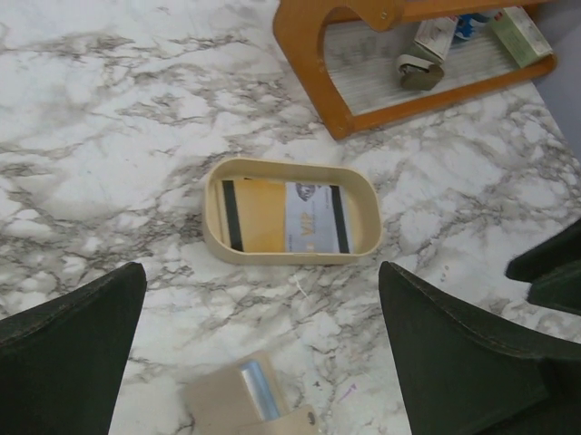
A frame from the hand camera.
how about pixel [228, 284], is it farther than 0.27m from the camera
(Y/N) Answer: Y
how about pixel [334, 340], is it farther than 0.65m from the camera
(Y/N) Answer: N
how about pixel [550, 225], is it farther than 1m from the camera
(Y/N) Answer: N
